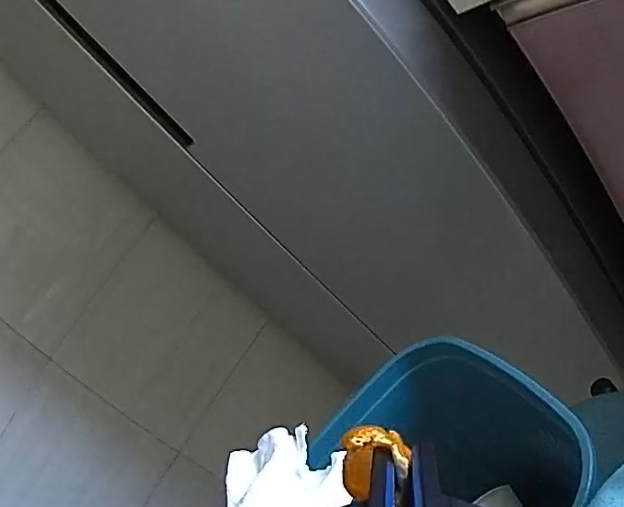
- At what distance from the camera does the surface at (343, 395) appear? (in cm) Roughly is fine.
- 155cm
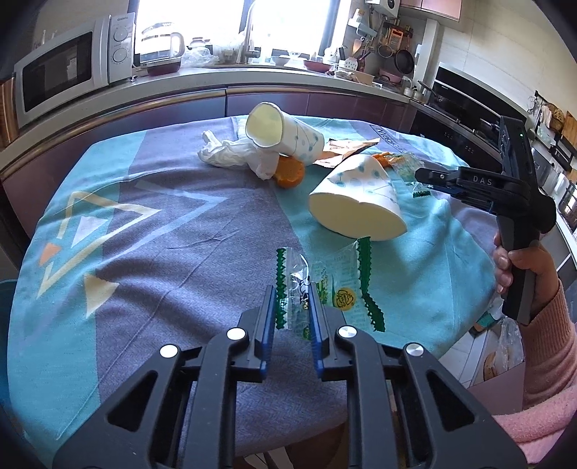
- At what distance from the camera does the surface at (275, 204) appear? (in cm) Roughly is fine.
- 21cm
